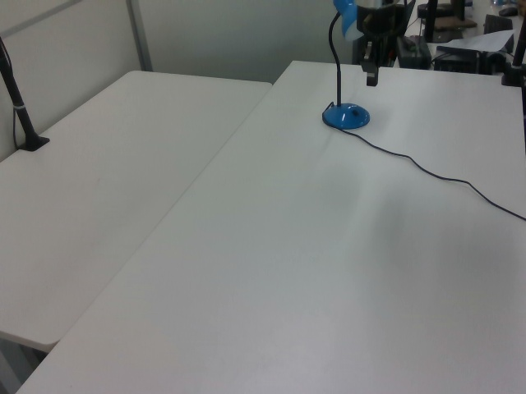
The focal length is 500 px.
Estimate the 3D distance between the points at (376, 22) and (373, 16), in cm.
1.3
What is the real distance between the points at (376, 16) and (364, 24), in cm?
3.0
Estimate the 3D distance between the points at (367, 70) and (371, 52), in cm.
4.4
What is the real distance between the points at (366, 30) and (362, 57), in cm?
5.1
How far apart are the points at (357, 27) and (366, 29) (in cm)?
2.6
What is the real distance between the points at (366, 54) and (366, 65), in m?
0.025
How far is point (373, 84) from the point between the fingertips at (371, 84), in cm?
1.7
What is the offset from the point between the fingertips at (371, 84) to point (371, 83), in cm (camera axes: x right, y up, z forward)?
-0.4, -0.2, -1.8
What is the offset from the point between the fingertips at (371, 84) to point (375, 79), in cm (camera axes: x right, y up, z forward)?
0.3, 0.6, -2.0
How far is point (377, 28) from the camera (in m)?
0.984
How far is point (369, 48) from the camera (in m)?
1.008
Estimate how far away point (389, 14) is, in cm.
97.1
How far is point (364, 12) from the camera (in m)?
0.975
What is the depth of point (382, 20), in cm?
97.3
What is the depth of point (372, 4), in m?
0.950
